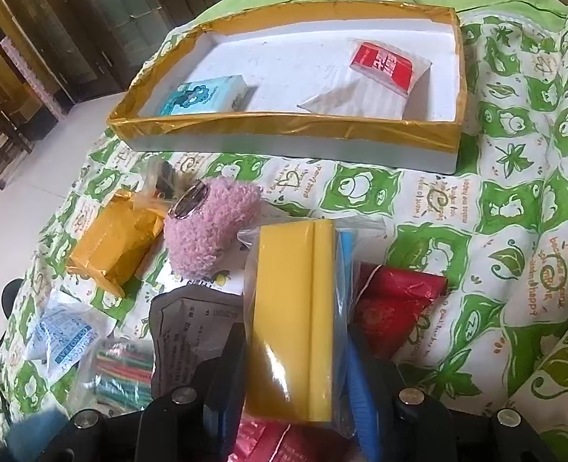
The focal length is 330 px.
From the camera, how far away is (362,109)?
0.625 ft

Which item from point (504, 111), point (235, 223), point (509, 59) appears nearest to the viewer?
point (235, 223)

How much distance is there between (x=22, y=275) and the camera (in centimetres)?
116.8

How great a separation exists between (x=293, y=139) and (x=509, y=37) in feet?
0.784

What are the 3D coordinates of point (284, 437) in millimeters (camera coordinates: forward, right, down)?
(112, 0, 81)

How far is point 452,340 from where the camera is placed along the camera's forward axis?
5.07 inches

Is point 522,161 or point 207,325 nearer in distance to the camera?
point 207,325

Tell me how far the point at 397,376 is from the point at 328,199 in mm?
130

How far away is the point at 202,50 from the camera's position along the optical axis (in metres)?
0.356

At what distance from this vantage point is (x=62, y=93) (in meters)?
2.034

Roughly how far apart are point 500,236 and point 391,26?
24.2cm

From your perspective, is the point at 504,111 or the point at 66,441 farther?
the point at 504,111

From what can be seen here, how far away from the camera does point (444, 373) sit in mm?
111

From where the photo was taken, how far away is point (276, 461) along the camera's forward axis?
0.353ft

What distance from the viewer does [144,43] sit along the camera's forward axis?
1403mm

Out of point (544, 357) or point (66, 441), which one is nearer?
point (66, 441)

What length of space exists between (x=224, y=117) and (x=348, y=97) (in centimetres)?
7.9

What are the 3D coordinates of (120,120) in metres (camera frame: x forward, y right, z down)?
(0.252, -0.143, -0.097)

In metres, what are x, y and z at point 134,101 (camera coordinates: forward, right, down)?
(0.291, -0.150, -0.131)

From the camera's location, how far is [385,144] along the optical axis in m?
0.180

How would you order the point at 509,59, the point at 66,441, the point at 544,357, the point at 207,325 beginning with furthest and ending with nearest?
1. the point at 509,59
2. the point at 207,325
3. the point at 544,357
4. the point at 66,441

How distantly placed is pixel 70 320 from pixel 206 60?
31.4 centimetres

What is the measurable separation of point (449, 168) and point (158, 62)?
31.1 centimetres
